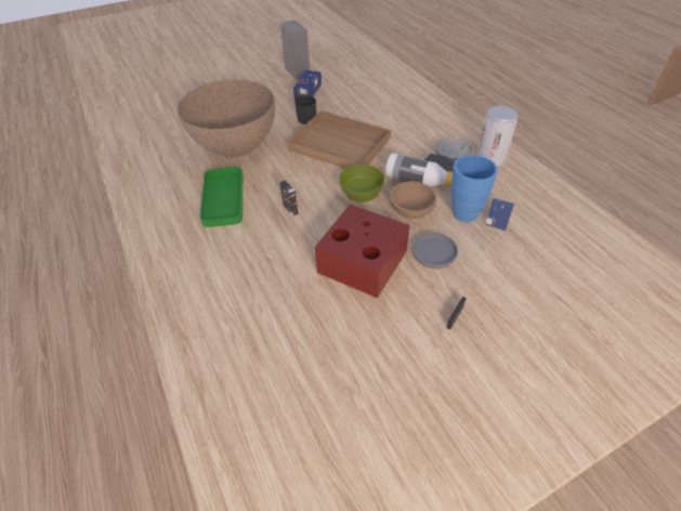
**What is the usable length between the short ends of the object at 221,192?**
16.5 cm

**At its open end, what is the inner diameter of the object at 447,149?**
8.4 cm

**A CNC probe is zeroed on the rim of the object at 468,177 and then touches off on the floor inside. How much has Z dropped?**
11.3 cm

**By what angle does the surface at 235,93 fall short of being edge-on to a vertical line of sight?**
15°

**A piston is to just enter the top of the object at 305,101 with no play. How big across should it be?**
5.2 cm

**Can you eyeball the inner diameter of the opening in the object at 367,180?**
9.4 cm

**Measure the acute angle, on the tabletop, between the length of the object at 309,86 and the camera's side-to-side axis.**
74°

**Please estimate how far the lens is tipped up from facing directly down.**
42°

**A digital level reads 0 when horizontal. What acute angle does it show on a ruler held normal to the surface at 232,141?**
16°

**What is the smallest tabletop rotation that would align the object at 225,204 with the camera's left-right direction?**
83°

